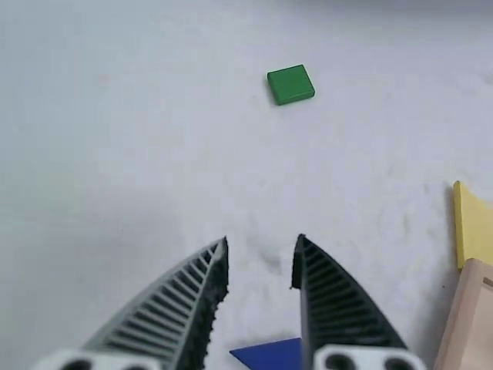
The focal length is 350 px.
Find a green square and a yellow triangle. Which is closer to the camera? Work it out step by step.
Green square: pixel (290, 84), depth ≈ 31.9 cm
Yellow triangle: pixel (473, 213), depth ≈ 25.2 cm
Depths: 25.2 < 31.9
Closer: yellow triangle
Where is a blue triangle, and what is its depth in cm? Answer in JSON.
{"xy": [281, 354], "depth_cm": 22.3}
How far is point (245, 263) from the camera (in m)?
0.255
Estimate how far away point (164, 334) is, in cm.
8.5
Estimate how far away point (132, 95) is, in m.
0.329
